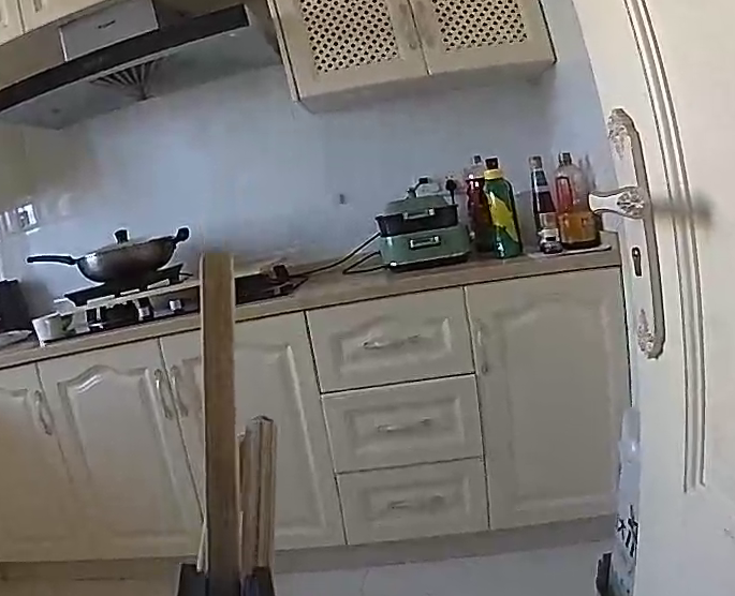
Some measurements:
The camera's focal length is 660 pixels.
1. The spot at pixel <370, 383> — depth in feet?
5.4 feet
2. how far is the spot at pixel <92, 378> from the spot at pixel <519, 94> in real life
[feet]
5.0 feet
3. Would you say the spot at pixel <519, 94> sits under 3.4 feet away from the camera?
No
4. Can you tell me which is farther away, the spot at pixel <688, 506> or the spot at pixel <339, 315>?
The spot at pixel <339, 315>
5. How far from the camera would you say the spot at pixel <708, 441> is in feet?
1.8 feet
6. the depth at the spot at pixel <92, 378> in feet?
5.5 feet
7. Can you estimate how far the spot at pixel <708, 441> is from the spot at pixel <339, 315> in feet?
3.7 feet
